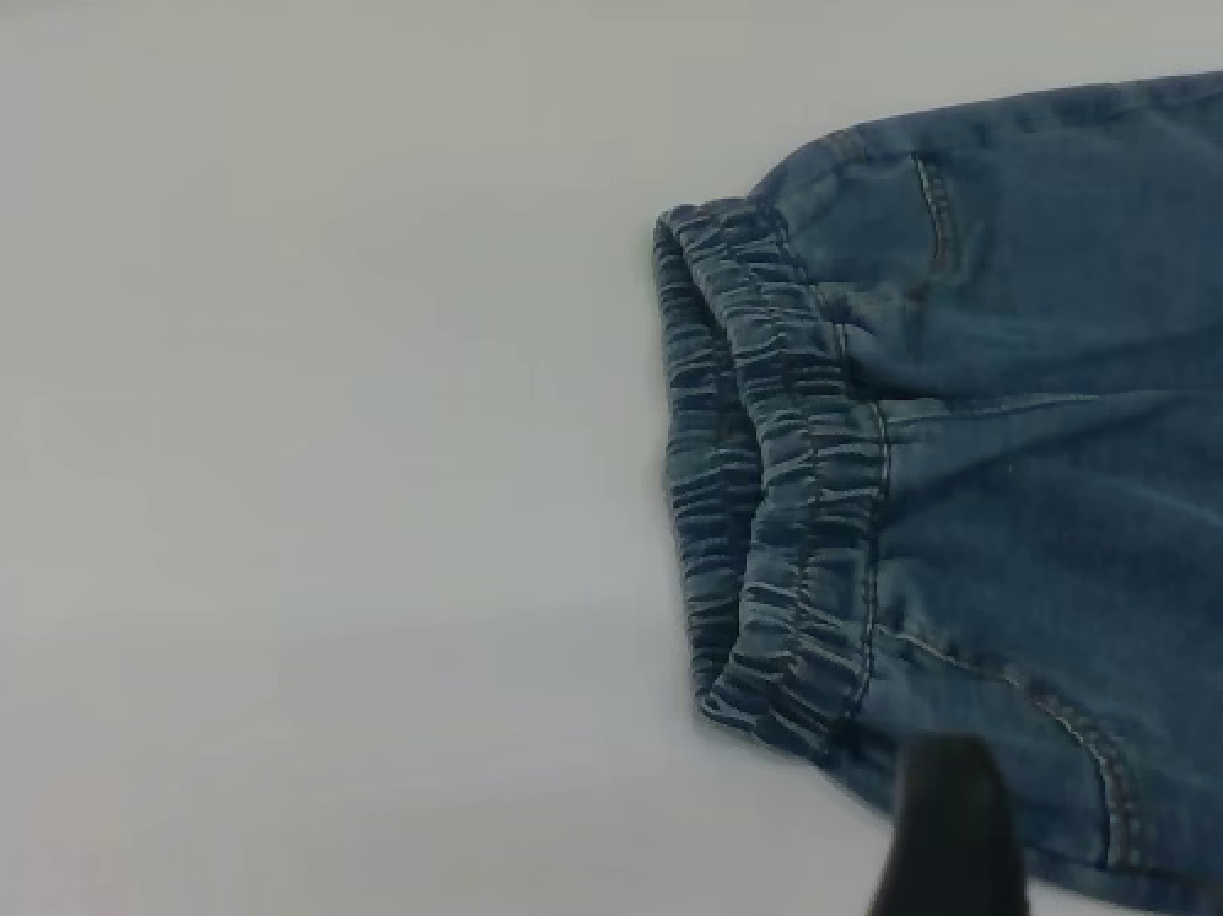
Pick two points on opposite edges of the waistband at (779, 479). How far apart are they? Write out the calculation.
True size ~ 7.5 cm
Edge pixels: (669, 486), (885, 474)
Apparent size = sqrt((885 - 669)**2 + (486 - 474)**2) = 216 px
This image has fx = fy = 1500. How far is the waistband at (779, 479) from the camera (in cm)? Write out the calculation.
Distance from the camera = focal length * true size / apparent size = 1500 * 7.5 / 216 = 52.1 cm
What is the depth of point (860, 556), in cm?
48.9
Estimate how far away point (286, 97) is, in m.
0.650
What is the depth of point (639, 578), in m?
0.508
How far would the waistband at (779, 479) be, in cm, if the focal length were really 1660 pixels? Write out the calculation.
Distance from the camera = focal length * true size / apparent size = 1660 * 7.5 / 216 = 57.6 cm
